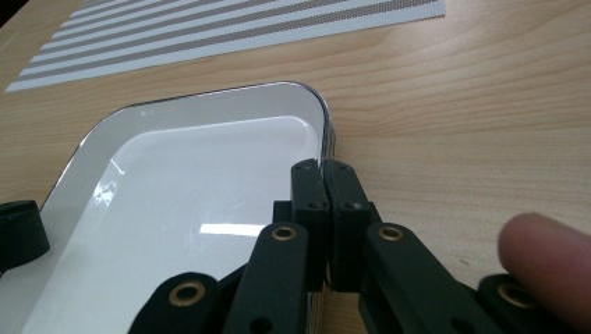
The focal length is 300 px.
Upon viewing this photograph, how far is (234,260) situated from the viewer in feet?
0.432

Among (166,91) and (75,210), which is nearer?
(75,210)

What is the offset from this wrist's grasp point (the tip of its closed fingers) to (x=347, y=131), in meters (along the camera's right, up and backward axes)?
(0.020, 0.028, -0.050)

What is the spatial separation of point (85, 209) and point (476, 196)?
21.7 cm

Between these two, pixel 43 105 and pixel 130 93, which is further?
pixel 43 105

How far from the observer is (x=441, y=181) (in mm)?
132

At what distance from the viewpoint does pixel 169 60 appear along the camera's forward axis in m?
0.261

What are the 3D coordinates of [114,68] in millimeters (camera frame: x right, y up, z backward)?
(-172, 95, -288)

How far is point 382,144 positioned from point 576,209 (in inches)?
3.05

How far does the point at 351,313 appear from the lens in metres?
0.111

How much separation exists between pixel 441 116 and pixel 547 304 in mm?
111

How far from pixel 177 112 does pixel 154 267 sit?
8.9 cm

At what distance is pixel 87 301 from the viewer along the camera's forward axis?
156 mm

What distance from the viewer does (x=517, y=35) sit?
16.0 centimetres

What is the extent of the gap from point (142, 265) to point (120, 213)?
0.042 metres

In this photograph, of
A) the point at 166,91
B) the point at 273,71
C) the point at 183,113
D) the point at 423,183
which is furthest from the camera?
the point at 166,91

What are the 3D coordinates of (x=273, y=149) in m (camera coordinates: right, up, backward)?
(-0.011, 0.010, -0.164)

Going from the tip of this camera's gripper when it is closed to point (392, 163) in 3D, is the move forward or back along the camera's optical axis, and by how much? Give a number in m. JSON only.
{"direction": "forward", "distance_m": 0.032}

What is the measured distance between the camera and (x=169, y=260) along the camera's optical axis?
0.149 metres

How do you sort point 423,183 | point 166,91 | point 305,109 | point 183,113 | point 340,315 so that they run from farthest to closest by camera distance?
point 166,91 → point 183,113 → point 305,109 → point 423,183 → point 340,315

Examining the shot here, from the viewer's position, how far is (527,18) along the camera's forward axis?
0.163 meters

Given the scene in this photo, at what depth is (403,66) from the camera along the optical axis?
0.570ft

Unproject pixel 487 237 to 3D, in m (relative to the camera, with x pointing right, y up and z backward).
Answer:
(0.074, -0.027, -0.116)

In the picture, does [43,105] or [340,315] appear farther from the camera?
[43,105]

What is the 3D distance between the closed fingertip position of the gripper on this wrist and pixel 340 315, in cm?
4.8

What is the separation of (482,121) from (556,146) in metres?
0.029

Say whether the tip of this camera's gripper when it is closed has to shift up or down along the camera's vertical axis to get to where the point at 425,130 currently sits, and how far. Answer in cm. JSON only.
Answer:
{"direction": "up", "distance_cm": 2.7}
